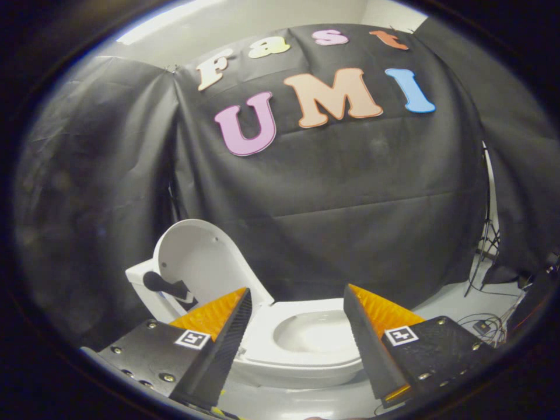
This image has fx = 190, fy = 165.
**please estimate depth for the toilet lid at x=200, y=259**
~50.0 centimeters

**please estimate depth for point x=196, y=202**
~87.4 centimeters

**please estimate depth for point x=407, y=268**
~68.2 centimeters

**please estimate depth for point x=254, y=137**
~82.3 centimeters

**please estimate depth for point x=268, y=160**
~81.7 centimeters

